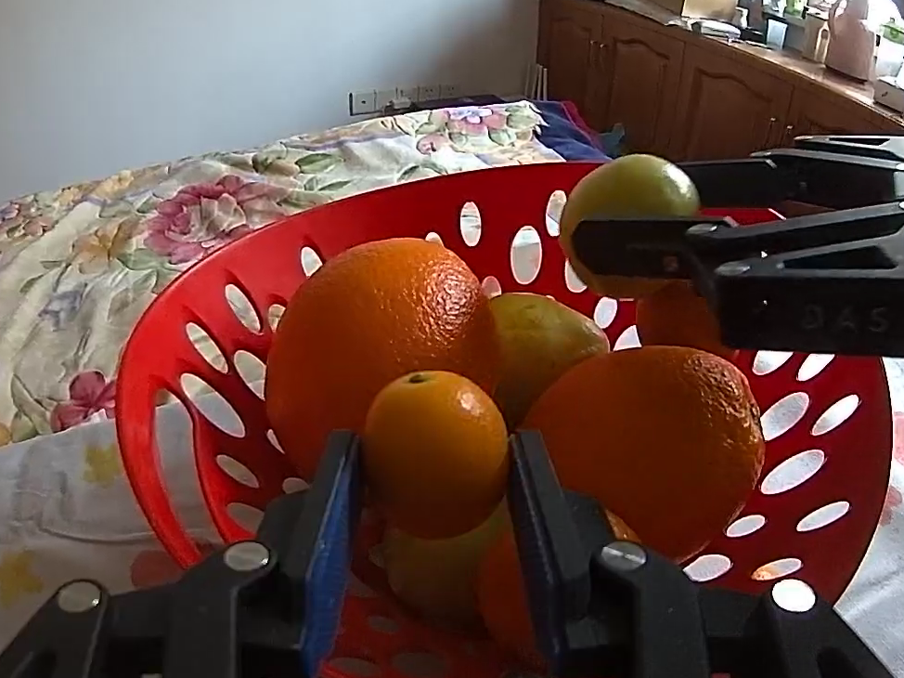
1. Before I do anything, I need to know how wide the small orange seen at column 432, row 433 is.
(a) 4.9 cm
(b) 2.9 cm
b
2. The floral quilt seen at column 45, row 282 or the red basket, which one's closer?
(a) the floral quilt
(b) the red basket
b
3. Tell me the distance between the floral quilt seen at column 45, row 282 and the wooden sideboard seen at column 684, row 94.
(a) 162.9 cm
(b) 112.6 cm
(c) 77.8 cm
a
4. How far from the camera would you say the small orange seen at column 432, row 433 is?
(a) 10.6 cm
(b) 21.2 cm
a
